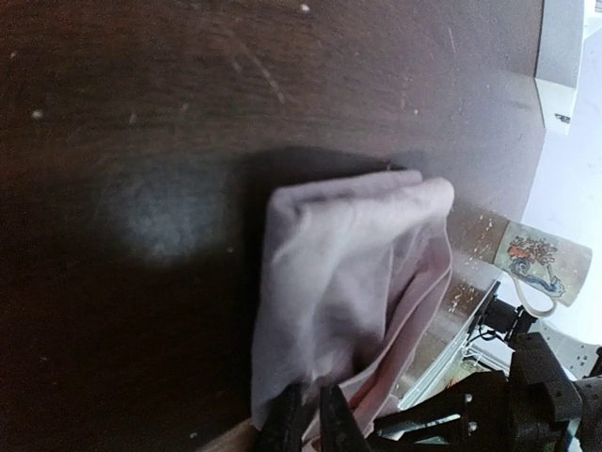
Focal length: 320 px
the pink fabric at [356, 272] offset left or right: right: 0.5 in
axial distance tip to the pink fabric at [356, 272]: 0.4 in
